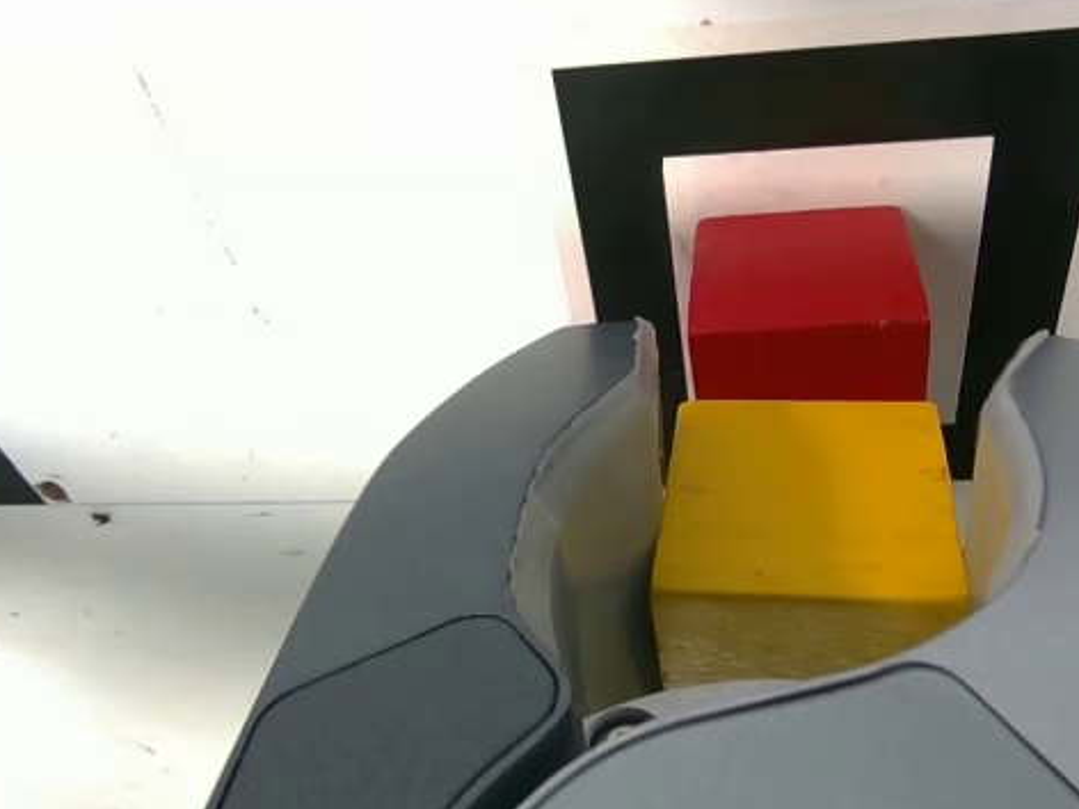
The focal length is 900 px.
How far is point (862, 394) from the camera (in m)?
0.152
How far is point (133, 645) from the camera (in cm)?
29.6
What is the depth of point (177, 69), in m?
0.165
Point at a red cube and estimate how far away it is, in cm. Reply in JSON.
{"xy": [808, 302], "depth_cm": 15.0}
